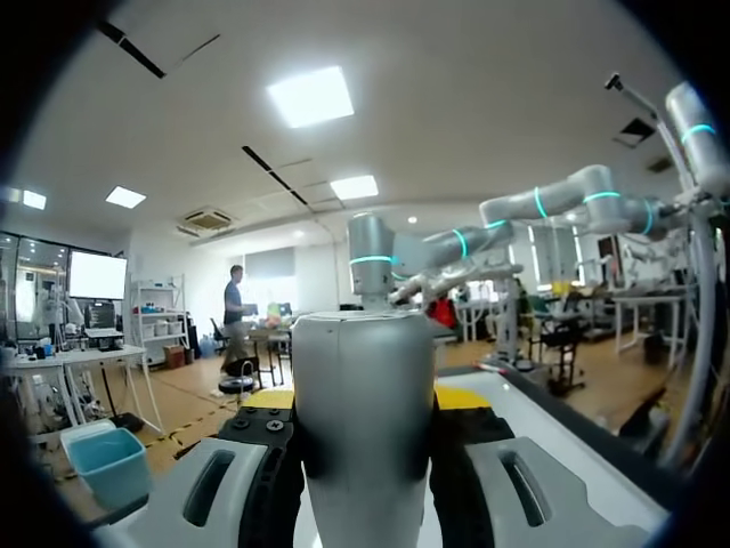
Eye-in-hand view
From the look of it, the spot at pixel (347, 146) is two hundred thirty-two centimetres from the camera.
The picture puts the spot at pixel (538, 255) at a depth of four hundred five centimetres.
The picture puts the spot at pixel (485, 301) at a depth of four hundred forty-one centimetres.
